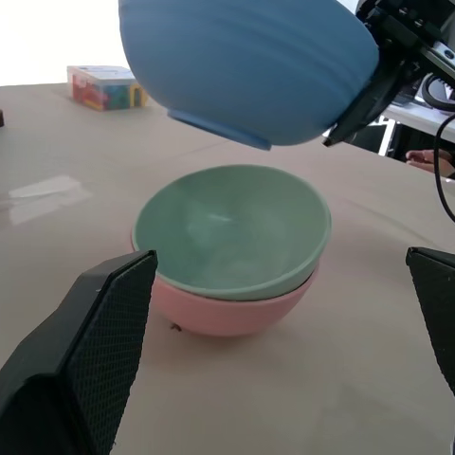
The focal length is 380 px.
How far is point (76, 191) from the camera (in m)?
0.40
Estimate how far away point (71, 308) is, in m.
0.07
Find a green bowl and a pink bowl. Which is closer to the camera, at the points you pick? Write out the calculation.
Green bowl: pixel (231, 232), depth ≈ 28.7 cm
Pink bowl: pixel (227, 311), depth ≈ 20.6 cm
Compare the depths: 20.6 < 28.7
Answer: pink bowl
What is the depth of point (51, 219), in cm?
34.5
